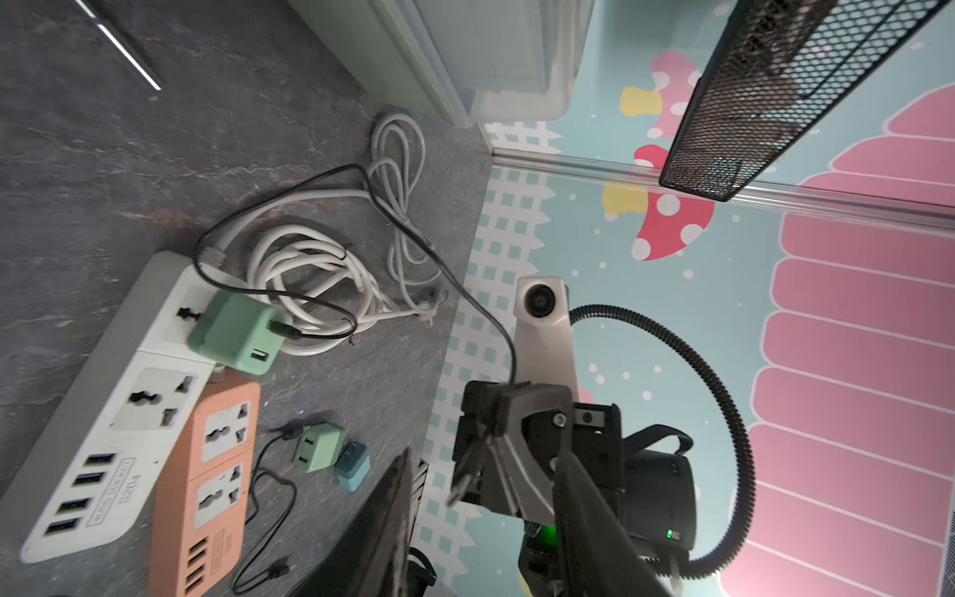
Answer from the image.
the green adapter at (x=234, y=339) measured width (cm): 5.2
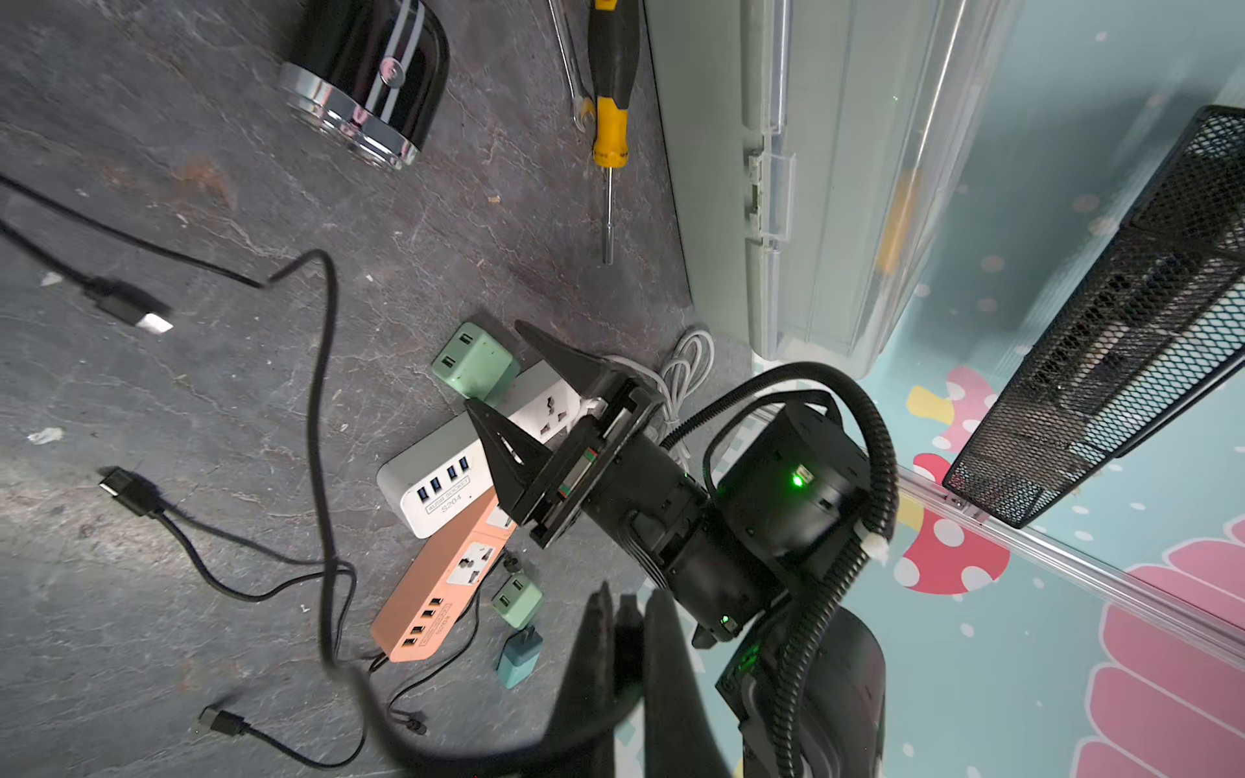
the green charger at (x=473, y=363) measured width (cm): 5.0
